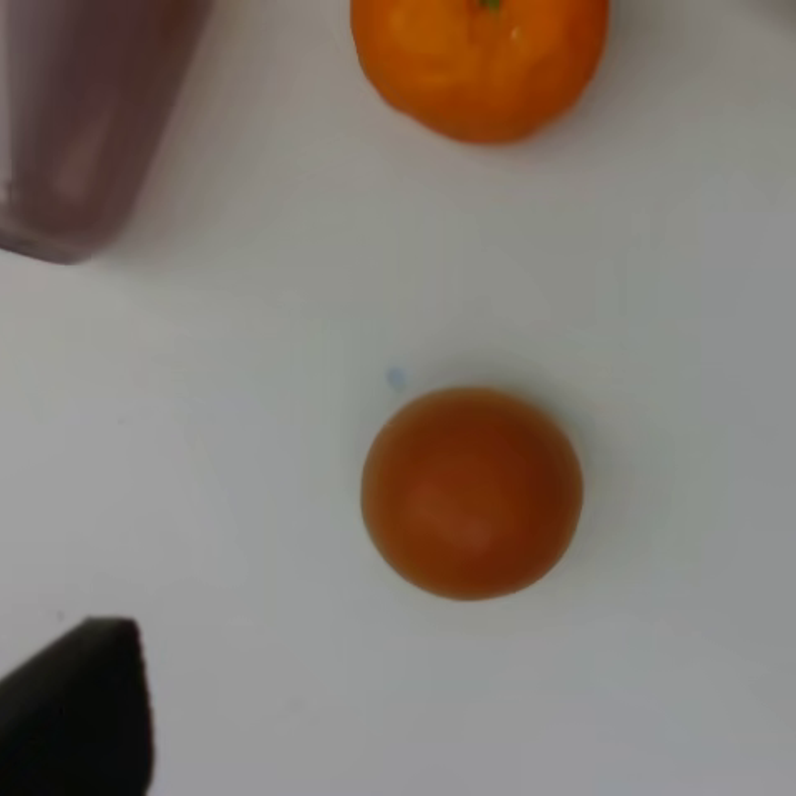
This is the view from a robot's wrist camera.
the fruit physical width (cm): 7
